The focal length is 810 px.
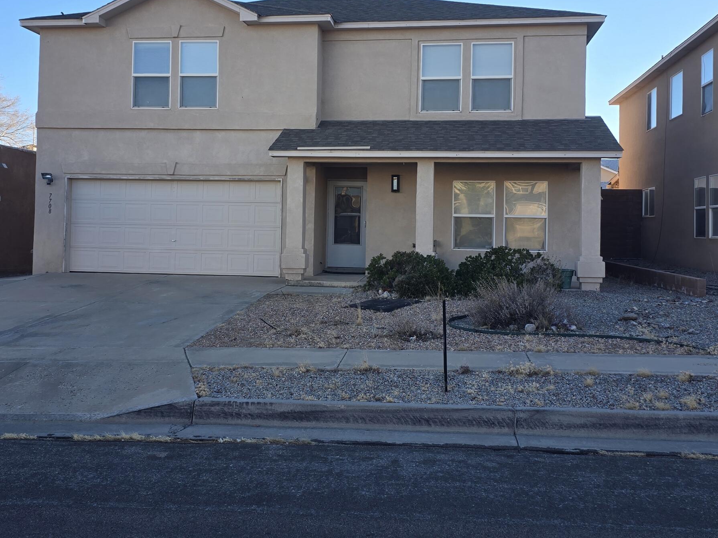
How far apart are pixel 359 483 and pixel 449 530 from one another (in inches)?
42.1

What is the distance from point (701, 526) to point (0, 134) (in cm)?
4644

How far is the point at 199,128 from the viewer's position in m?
17.0

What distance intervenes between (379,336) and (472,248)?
6.80m

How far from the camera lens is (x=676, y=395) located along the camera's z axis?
7.93 meters

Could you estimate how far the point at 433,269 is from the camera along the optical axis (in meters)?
14.2

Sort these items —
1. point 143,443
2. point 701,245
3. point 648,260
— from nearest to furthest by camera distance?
point 143,443
point 701,245
point 648,260

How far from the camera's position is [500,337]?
1062 cm

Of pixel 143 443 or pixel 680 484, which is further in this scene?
pixel 143 443

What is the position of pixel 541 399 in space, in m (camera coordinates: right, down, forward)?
(1.71, 1.22, 7.80)

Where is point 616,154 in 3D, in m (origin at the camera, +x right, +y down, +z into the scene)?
(4.68, -2.09, 14.79)

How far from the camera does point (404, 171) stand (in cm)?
1726

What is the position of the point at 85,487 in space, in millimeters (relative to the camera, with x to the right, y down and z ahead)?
(-1952, 1548, 5845)

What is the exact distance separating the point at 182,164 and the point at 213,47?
8.53 ft

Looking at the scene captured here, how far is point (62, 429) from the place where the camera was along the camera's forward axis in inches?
301

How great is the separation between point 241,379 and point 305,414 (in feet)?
4.05

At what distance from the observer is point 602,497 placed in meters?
5.66

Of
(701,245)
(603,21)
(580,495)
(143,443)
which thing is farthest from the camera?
(701,245)

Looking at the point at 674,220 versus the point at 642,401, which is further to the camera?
the point at 674,220

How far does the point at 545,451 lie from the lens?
686 cm

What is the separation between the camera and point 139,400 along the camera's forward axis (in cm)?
825

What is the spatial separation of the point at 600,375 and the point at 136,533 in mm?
5314

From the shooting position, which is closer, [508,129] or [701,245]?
[508,129]
